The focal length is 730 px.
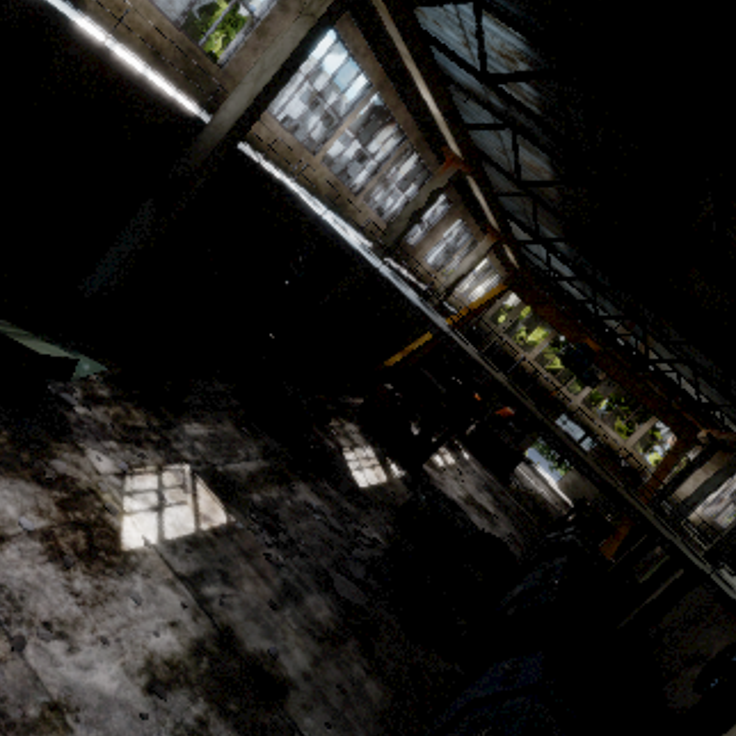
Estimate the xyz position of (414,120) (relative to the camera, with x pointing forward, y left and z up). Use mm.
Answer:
(24388, -1443, 8190)

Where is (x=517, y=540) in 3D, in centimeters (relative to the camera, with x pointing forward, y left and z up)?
(2557, -502, -596)

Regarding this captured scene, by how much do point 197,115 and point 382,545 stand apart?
9116 millimetres

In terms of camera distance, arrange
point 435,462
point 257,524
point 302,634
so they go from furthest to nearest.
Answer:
point 435,462 > point 257,524 > point 302,634

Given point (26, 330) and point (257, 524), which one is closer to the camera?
point (26, 330)

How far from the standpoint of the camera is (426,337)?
3042cm

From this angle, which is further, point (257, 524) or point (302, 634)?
point (257, 524)

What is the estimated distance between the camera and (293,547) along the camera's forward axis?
11.9 meters

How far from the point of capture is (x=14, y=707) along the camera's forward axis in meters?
5.70

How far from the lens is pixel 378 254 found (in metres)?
22.4

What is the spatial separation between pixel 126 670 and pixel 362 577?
6501 millimetres

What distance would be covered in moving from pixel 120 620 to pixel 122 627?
0.08 m

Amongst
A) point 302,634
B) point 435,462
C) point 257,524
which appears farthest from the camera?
point 435,462

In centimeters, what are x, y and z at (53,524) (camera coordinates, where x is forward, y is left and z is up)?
(783, 349, -174)

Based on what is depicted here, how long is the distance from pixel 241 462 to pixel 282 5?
33.5 ft

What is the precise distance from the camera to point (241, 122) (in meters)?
12.9

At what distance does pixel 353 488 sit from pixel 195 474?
17.5 feet

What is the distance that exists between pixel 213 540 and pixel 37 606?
3.57 m

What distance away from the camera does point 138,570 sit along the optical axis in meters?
8.33

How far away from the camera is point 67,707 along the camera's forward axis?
6091 mm

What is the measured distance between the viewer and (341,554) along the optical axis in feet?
43.2

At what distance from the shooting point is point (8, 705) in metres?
5.67
